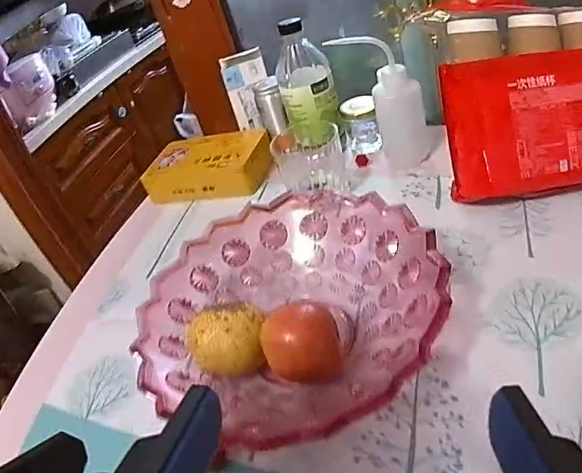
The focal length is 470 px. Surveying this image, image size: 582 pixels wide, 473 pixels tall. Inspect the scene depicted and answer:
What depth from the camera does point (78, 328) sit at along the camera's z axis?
21.16 inches

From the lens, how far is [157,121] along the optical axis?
1.77 meters

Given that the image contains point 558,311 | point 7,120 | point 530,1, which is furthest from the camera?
point 7,120

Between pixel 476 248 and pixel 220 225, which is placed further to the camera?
pixel 220 225

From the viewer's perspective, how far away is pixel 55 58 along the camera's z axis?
1.38 metres

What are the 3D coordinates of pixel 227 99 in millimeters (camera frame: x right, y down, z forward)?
(-112, -234, 772)

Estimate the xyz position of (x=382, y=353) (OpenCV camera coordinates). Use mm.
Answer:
(72, 94, 357)

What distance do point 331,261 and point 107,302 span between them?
29.6 cm

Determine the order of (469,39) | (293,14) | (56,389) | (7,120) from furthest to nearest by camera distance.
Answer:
(7,120) → (293,14) → (56,389) → (469,39)

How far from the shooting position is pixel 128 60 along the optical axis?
1.60m

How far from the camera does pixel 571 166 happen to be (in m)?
0.43

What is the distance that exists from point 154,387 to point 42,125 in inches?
49.02

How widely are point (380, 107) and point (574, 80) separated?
0.24 m

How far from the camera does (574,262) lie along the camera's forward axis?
0.39 m

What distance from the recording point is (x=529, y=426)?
0.08 m

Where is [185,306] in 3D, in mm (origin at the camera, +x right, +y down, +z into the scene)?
(-104, 67, 441)

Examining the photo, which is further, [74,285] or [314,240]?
[74,285]

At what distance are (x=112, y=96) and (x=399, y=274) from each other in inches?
57.72

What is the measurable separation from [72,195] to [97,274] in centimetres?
92.7

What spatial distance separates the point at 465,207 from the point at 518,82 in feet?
0.51

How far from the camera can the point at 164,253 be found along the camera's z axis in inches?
23.47

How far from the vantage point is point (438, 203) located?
0.51 meters

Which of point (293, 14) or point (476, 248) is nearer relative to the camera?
point (476, 248)
